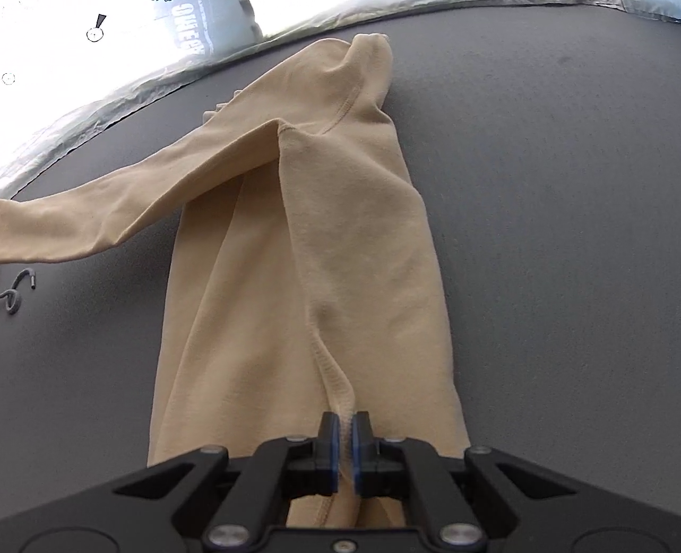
Question: Along the viewing direction, how far away is the spot at pixel x=110, y=544?
Answer: 4.3 centimeters

Question: Give the 3D distance separating the spot at pixel x=663, y=480 and the spot at pixel x=600, y=183.
Answer: 18.4 centimeters

Question: closest to cam between the spot at pixel x=651, y=180 and the spot at pixel x=663, y=480?
Answer: The spot at pixel x=663, y=480

Question: distance camera the spot at pixel x=265, y=173
Answer: 22.9 centimeters

Question: What's the z-distance of the spot at pixel x=291, y=296 from the camera?
Answer: 18.9 centimeters

